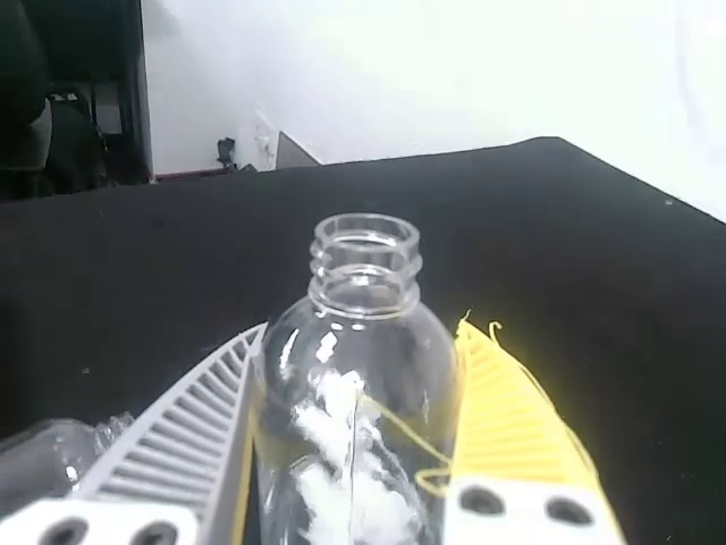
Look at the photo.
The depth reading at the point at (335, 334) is 10.6 cm.
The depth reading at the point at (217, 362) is 10.9 cm.
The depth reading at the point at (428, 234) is 52.4 cm.
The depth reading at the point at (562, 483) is 8.2 cm.
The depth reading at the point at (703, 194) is 64.0 cm.
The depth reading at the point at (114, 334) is 34.1 cm.
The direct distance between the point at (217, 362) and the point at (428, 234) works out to 43.2 cm.
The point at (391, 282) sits 10.4 cm from the camera.
